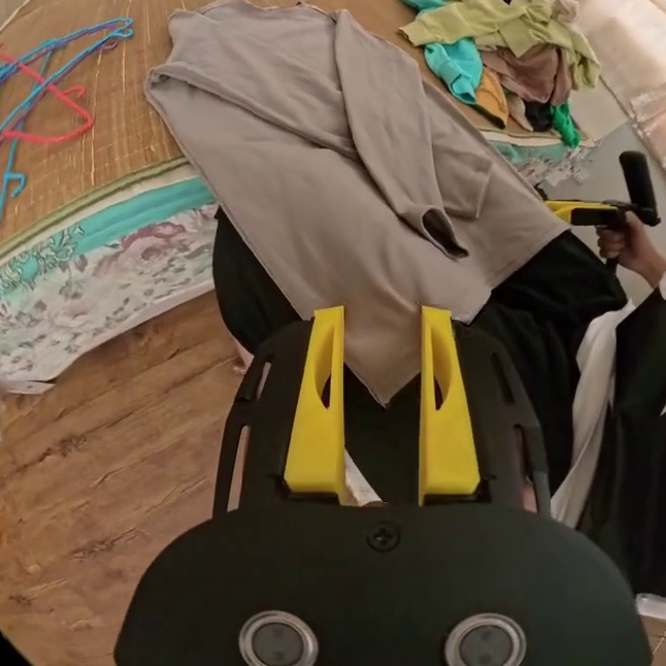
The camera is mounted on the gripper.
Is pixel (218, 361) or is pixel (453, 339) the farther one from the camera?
pixel (218, 361)
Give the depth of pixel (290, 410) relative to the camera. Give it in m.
~0.082 m
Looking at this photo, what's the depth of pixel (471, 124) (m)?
~0.345 m
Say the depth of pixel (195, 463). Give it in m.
~0.659 m
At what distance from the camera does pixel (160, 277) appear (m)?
~0.374 m
